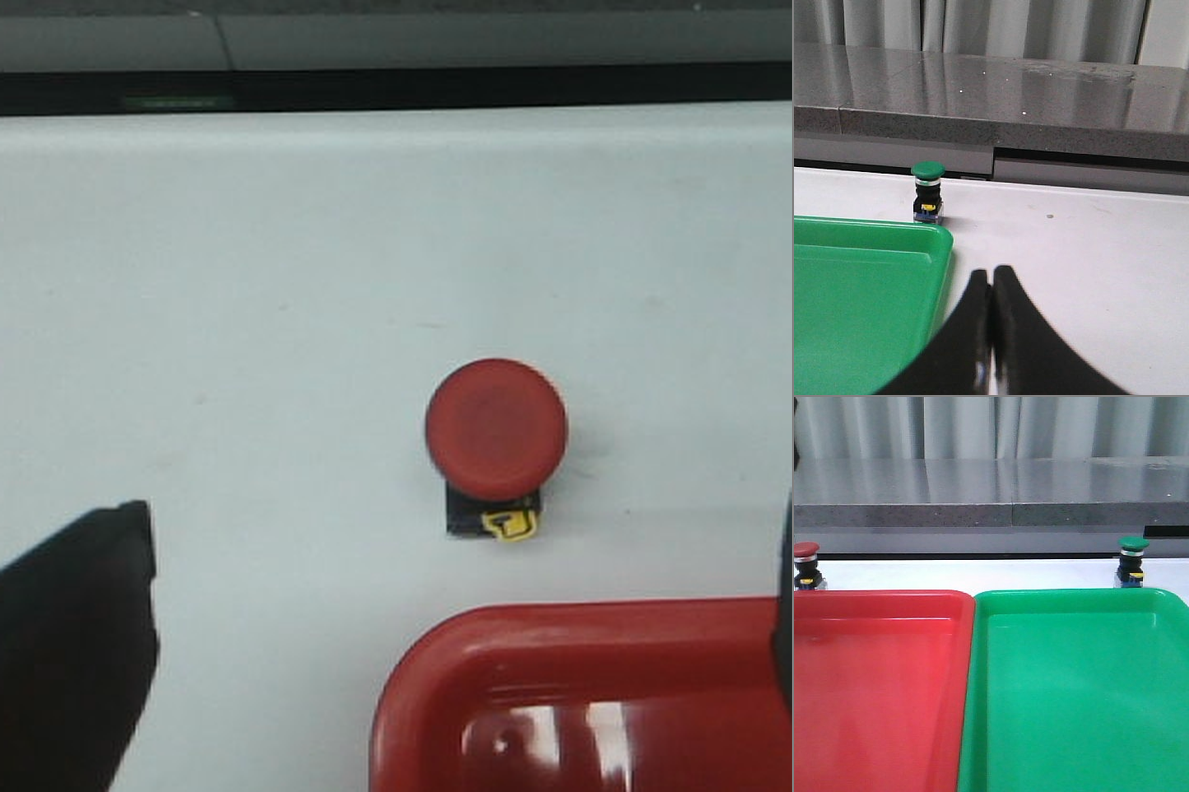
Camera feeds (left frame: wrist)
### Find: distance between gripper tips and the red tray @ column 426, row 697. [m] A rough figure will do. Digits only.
0.15

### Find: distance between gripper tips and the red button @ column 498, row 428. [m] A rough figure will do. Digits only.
0.12

